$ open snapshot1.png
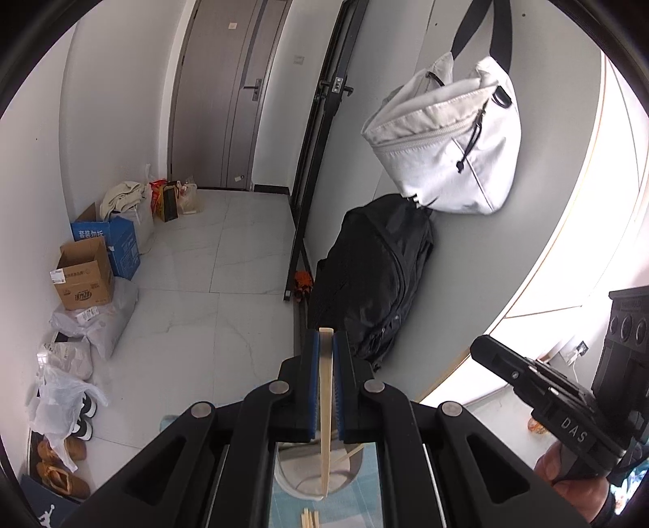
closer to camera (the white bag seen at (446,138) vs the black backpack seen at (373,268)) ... The white bag
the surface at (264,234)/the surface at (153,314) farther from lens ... The surface at (264,234)
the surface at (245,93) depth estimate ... 165.0 cm
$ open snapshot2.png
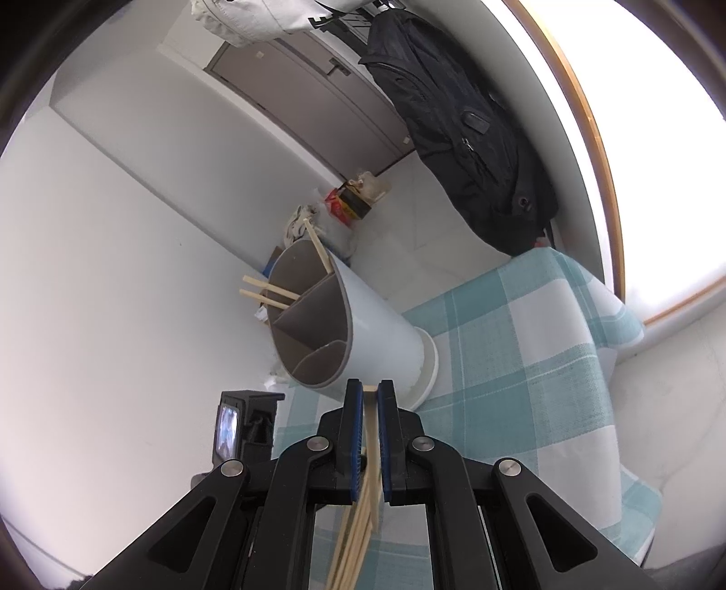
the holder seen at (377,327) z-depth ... 23.0 cm
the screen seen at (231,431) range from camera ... 17.9 cm
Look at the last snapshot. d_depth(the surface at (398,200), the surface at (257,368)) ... 47.0 cm
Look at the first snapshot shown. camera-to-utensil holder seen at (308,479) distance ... 24.1 cm
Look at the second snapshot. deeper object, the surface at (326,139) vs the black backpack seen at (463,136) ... The surface at (326,139)
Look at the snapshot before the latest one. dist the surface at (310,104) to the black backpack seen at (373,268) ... 203.7 cm
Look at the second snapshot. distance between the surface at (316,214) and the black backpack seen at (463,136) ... 136.8 cm
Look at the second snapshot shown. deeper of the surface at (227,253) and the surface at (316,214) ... The surface at (316,214)
